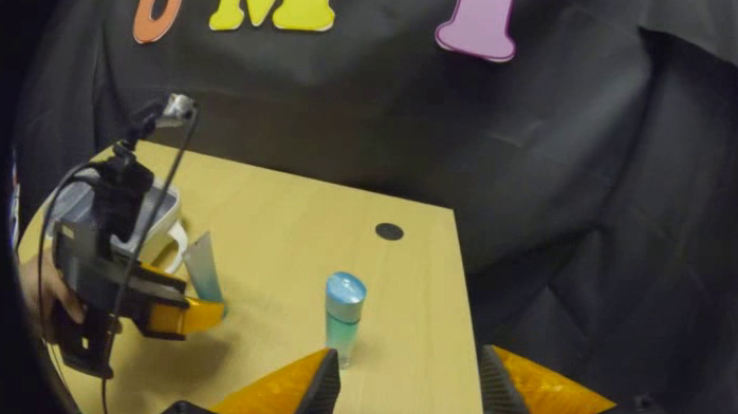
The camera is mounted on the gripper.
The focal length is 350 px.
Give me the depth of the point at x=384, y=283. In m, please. 0.490 m.
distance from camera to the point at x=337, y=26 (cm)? 55.9 cm.
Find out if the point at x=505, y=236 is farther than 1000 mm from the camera No.
